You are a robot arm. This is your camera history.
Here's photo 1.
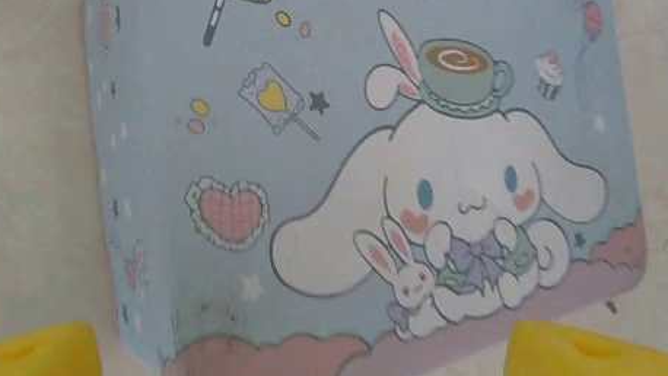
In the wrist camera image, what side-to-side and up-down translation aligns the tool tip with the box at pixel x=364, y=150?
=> Right 16 mm, up 5 mm.
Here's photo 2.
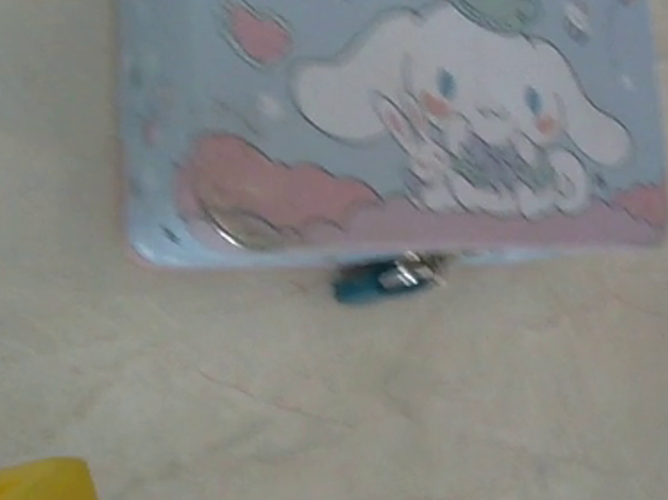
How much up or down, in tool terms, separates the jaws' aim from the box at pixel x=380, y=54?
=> Up 35 mm.
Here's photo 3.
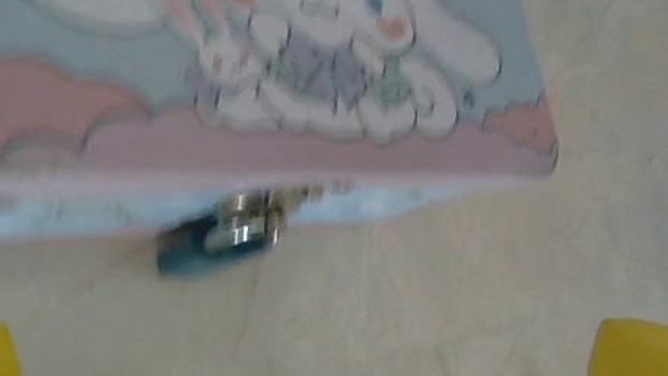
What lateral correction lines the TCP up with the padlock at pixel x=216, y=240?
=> Left 21 mm.
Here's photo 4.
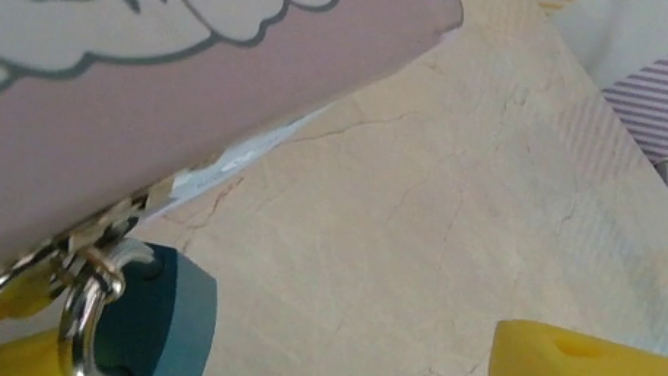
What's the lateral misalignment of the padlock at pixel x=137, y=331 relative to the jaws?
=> Left 24 mm.
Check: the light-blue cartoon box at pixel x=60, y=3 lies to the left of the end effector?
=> Yes.
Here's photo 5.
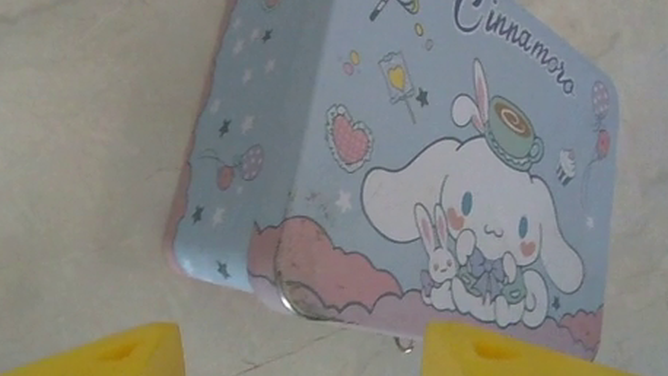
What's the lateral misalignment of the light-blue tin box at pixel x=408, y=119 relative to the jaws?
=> Right 34 mm.
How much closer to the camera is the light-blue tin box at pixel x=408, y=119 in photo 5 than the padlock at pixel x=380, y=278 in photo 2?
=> 54 mm.
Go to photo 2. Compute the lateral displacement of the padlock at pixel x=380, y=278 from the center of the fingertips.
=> Left 8 mm.
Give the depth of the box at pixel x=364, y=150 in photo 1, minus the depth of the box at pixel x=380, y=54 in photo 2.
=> -35 mm.
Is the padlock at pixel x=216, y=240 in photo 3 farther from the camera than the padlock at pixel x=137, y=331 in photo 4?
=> Yes.
